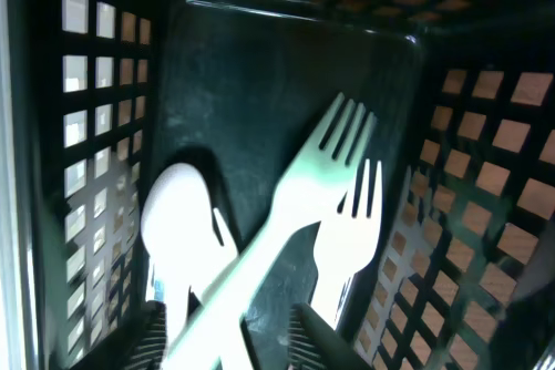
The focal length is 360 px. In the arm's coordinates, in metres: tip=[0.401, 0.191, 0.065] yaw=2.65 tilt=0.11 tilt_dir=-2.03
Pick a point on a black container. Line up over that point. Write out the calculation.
Black container: at (253, 60)
Going straight down, the gripper lands at: (227, 233)
Offset right in the picture ~ 0.009 m
Offset up in the picture ~ 0.070 m
Picture right, in the arm's axes = (cos(yaw), sin(yaw)) = (cos(2.65), sin(2.65)) = (-0.882, 0.472)
Picture up, in the arm's axes = (-sin(yaw), cos(yaw)) = (-0.472, -0.882)
Move = offset right * picture right + offset up * picture up = 0.009 * (-0.882, 0.472) + 0.070 * (-0.472, -0.882) = (-0.041, -0.057) m
New position = tip + move = (0.401, 0.191) + (-0.041, -0.057) = (0.360, 0.134) m
Length of the move = sqrt((-0.041)**2 + (-0.057)**2) = 0.070 m
Lined up before the move (within 0.02 m)? 0.070 >= 0.02, so no
